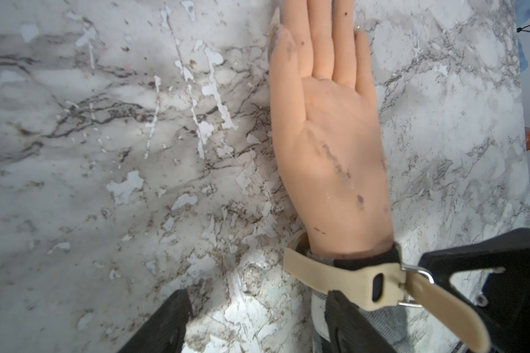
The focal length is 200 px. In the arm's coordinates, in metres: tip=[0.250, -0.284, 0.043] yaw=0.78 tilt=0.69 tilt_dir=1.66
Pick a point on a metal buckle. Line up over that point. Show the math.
Metal buckle: at (408, 301)
Going straight down, the gripper lands at: (232, 276)
Offset right in the picture ≈ 0.081 m
Offset up in the picture ≈ -0.010 m
Picture right, in the arm's axes = (cos(yaw), sin(yaw)) = (cos(0.78), sin(0.78)) = (0.711, 0.703)
Picture up, in the arm's axes = (-sin(yaw), cos(yaw)) = (-0.703, 0.711)
Move = offset right * picture right + offset up * picture up = 0.081 * (0.711, 0.703) + (-0.010) * (-0.703, 0.711) = (0.065, 0.050) m
Goal = tip + move = (0.250, -0.284) + (0.065, 0.050) = (0.315, -0.234) m
Distance to move = sqrt(0.065^2 + 0.050^2) = 0.082 m
Lined up already (within 0.02 m)? 0.082 >= 0.02, so no
